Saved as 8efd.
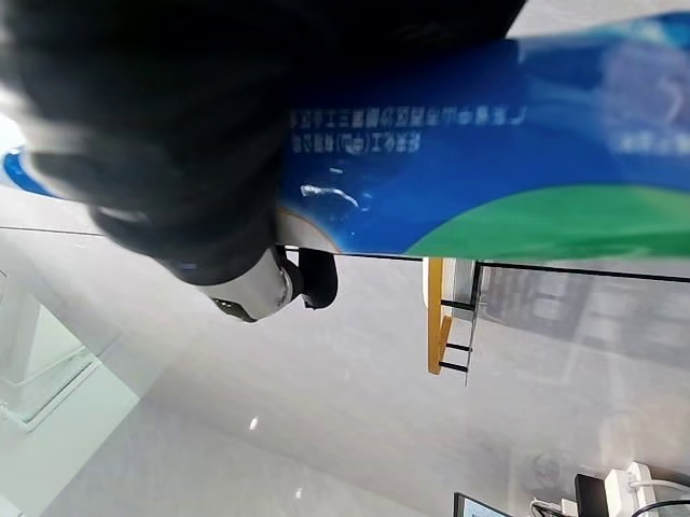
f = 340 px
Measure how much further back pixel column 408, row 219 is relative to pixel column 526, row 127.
roughly 22 mm
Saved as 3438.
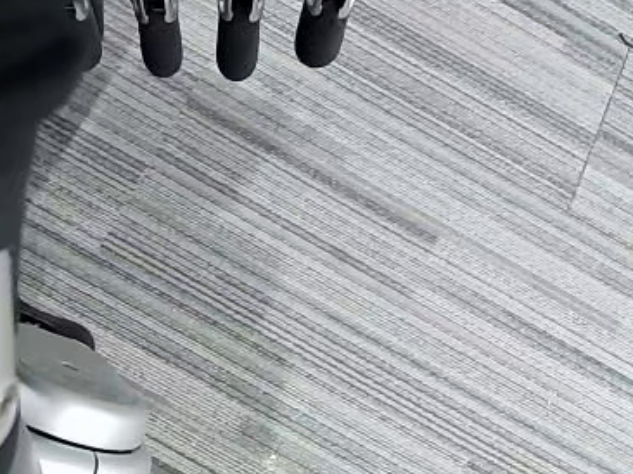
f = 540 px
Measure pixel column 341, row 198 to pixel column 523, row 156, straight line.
roughly 232 mm
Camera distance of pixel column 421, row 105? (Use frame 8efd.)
roughly 70 mm
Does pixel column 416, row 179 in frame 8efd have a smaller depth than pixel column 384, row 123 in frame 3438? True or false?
true
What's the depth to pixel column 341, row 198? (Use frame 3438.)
roughly 632 mm
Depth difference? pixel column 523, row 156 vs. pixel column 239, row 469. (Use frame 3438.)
roughly 139 mm
